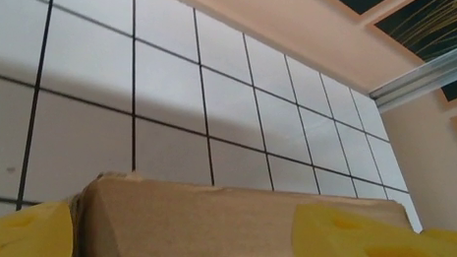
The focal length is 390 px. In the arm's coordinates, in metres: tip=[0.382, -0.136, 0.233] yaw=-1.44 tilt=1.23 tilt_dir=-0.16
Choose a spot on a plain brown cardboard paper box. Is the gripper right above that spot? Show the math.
Plain brown cardboard paper box: at (163, 247)
Going straight down, the gripper lands: below the image
Gap right in the image ≈ 0.028 m
Gap up in the image ≈ 0.008 m
Image right, in the arm's axes = (cos(yaw), sin(yaw)) = (cos(-1.44), sin(-1.44)) = (0.130, -0.991)
Image up, in the arm's axes = (-sin(yaw), cos(yaw)) = (0.991, 0.130)
Move = gap right * image right + gap up * image up = 0.028 * (0.130, -0.991) + 0.008 * (0.991, 0.130) = (0.012, -0.027) m
Target = tip + move = (0.382, -0.136) + (0.012, -0.027) = (0.394, -0.163) m
Length of the move = sqrt(0.012^2 + (-0.027)^2) = 0.030 m
Lined up (within 0.02 m)? 0.030 >= 0.02, so no
